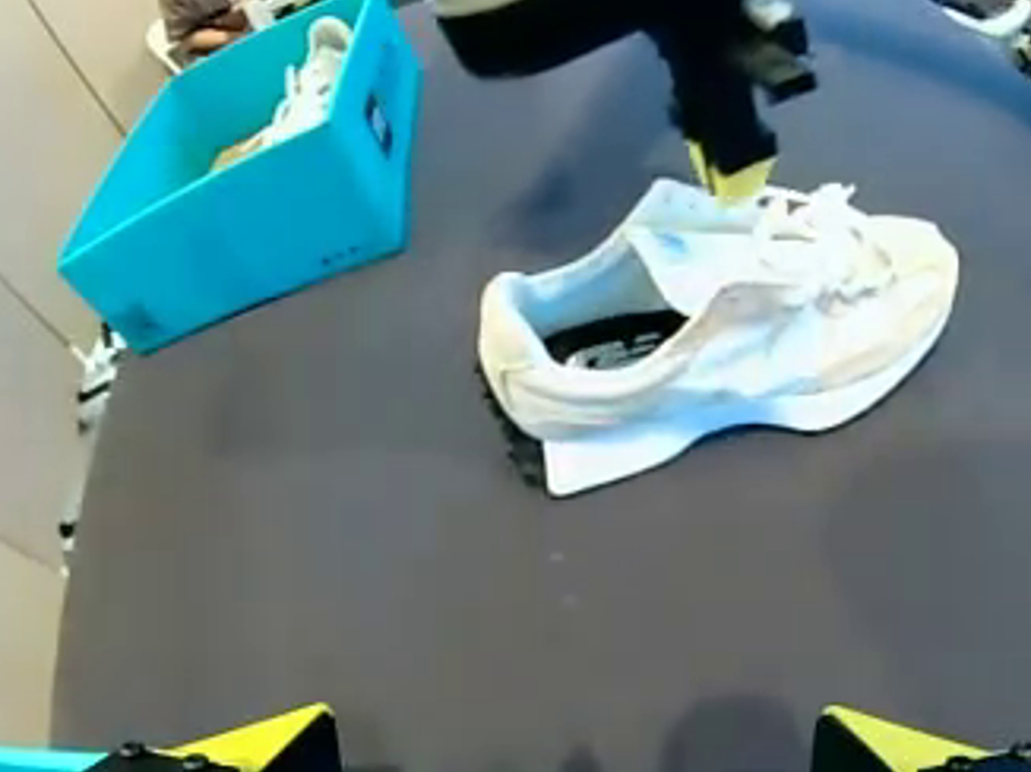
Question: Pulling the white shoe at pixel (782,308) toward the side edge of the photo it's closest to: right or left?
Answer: right

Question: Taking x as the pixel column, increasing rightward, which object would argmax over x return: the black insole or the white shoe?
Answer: the white shoe

